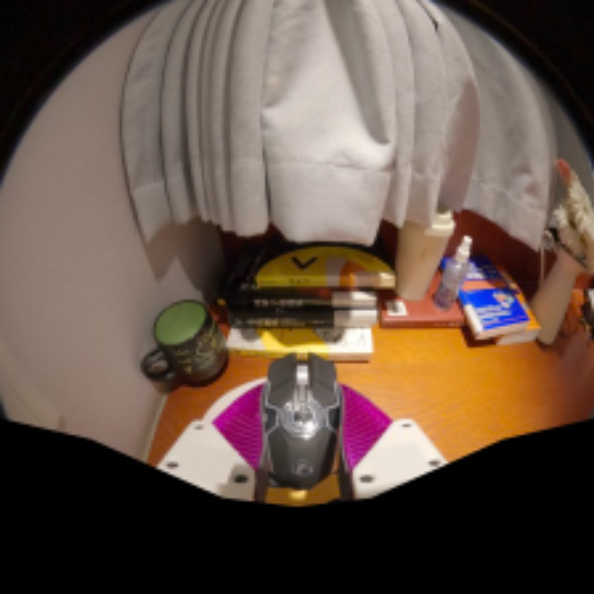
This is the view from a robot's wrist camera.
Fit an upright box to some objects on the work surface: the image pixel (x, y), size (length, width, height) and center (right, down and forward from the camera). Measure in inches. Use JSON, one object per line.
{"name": "dark green mug", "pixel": [192, 348], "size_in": [4.4, 3.2, 3.9], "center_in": [-5.8, 3.3, 11.2]}

